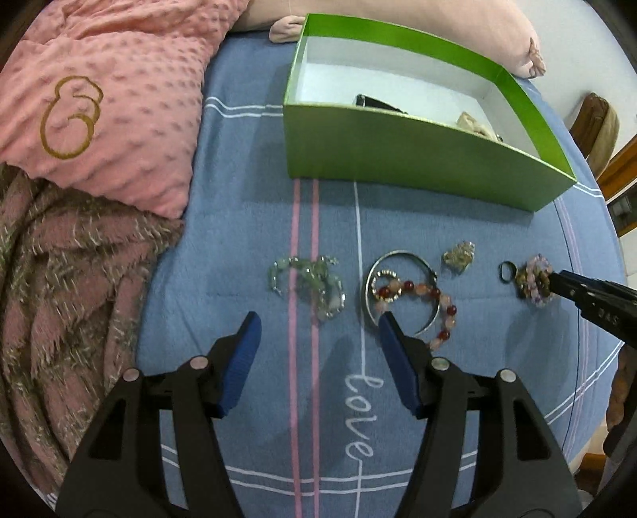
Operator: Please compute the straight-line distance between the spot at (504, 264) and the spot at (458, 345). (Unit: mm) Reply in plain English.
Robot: Around 89 mm.
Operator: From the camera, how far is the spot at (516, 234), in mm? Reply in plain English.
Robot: Depth: 183 mm.
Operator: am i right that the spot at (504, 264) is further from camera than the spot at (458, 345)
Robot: yes
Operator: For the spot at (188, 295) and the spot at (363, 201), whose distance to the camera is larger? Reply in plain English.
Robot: The spot at (363, 201) is more distant.
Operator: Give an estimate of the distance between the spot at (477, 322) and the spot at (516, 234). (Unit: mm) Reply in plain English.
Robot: About 107 mm.
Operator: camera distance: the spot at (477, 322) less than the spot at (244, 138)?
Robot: yes
